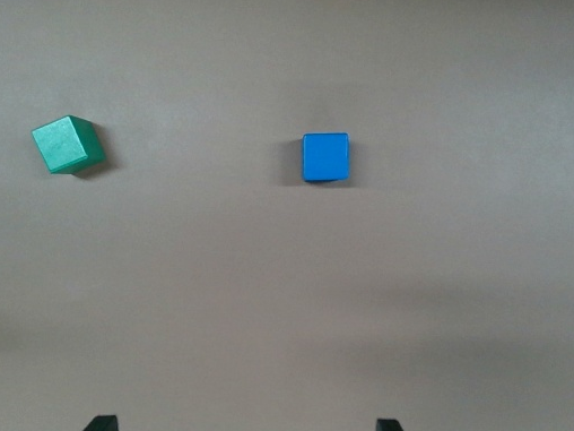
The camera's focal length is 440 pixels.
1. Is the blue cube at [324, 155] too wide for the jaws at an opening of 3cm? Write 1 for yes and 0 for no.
1
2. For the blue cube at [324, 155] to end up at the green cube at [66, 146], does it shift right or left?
left
